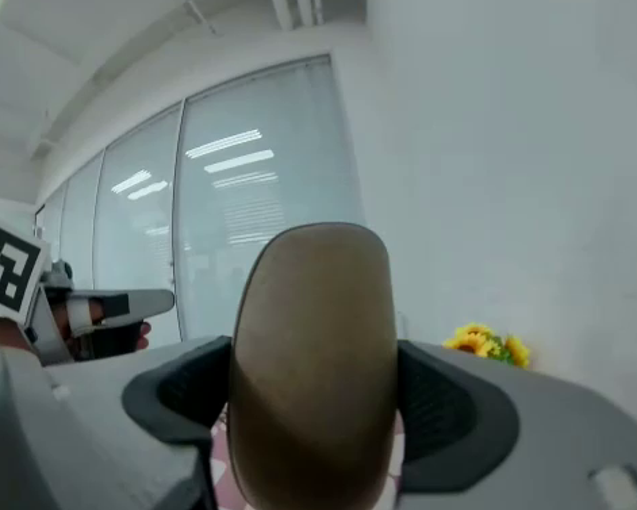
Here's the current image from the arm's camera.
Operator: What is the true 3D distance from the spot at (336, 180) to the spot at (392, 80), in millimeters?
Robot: 632 millimeters
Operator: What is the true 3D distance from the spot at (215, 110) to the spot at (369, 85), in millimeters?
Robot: 983 millimeters
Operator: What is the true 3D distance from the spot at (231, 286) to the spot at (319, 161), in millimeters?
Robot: 782 millimeters
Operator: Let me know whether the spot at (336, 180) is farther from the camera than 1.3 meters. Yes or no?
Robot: no
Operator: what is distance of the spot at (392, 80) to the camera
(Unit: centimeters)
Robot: 81.2 centimeters
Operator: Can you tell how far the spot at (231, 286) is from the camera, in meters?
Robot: 1.013 meters
